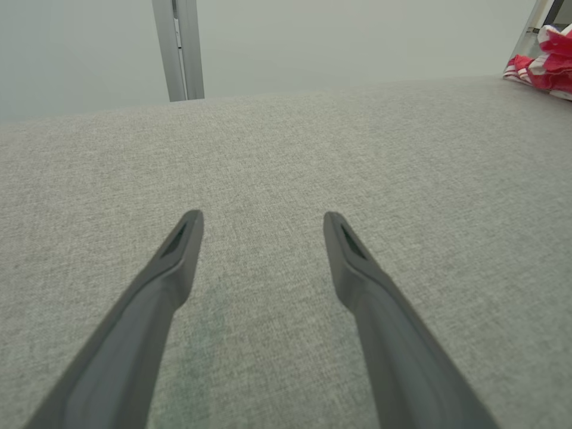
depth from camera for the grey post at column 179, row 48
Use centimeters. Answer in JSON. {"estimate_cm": 52.5}
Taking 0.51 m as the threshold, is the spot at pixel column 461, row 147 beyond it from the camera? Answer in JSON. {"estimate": false}
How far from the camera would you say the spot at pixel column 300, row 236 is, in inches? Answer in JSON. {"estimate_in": 5.8}
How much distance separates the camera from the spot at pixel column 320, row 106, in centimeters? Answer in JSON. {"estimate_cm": 28.6}
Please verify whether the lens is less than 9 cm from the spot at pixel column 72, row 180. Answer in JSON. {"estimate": false}
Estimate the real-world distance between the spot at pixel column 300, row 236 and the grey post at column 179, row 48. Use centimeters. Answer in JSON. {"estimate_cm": 54.5}
